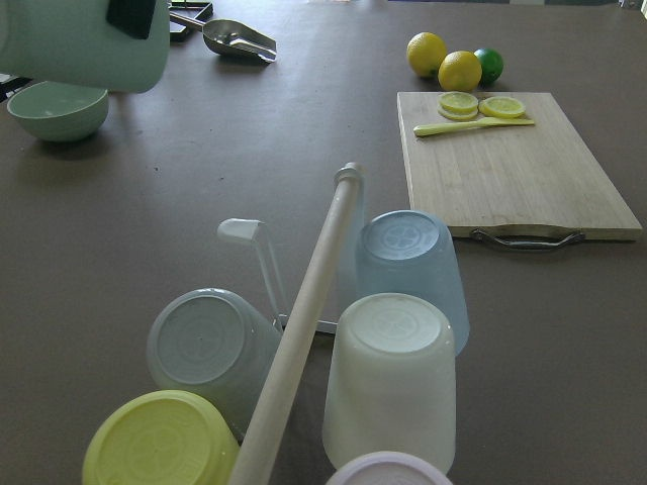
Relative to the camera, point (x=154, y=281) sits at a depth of 47 centimeters.
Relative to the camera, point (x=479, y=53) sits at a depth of 77 centimeters.
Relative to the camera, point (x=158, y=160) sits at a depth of 64 centimeters.
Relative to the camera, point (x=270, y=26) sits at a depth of 103 centimeters.
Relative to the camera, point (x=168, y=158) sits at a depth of 65 centimeters.
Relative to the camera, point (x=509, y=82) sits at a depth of 79 centimeters.
